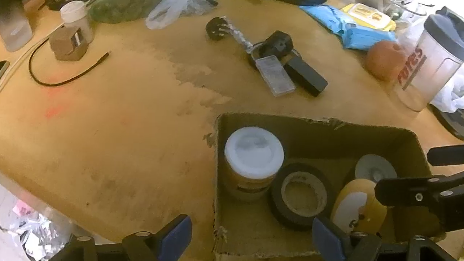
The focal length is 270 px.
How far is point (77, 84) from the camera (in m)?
0.333
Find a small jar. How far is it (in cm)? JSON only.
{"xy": [73, 13], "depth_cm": 31.7}
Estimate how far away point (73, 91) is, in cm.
32.5
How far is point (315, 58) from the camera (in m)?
0.443
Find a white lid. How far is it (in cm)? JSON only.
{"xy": [253, 151], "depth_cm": 24.4}
